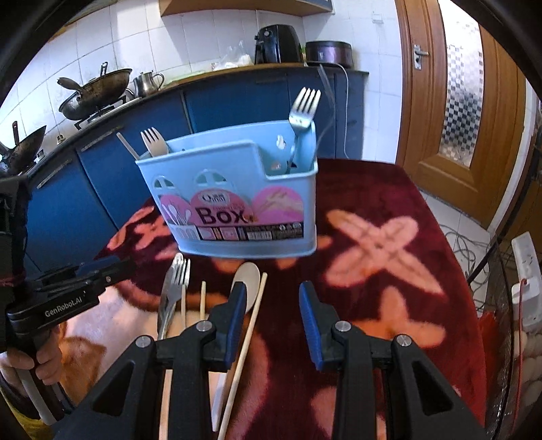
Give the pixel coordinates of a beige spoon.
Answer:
[249, 288]

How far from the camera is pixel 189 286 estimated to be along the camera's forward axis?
21.9cm

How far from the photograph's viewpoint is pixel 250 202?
196 millimetres

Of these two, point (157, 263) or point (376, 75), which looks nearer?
point (157, 263)

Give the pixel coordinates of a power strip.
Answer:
[523,271]

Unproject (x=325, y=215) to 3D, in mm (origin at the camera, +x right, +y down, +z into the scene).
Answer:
(76, -28, 289)

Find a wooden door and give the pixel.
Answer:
(464, 85)

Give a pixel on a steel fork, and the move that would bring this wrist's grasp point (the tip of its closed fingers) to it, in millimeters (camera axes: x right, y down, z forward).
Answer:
[178, 281], offset (-110, 18, 91)

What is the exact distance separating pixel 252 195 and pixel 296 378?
166 mm

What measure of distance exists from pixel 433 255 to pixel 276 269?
20.2cm

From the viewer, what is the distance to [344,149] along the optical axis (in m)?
1.259

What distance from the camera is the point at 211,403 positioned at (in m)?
0.125

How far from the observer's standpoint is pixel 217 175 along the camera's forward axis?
17.8cm

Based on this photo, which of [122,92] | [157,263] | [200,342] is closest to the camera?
[200,342]

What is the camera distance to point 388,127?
1158mm

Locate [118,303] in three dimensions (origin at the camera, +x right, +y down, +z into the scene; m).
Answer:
(-0.198, 0.089, 0.203)

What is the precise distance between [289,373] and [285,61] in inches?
48.68

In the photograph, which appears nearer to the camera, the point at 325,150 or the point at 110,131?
the point at 110,131

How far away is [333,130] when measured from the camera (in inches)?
42.89

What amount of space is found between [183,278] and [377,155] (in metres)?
1.606

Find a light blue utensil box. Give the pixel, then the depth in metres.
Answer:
(237, 200), 0.191 metres

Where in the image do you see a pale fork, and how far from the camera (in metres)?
[154,140], 0.212 metres

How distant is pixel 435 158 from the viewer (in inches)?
39.54
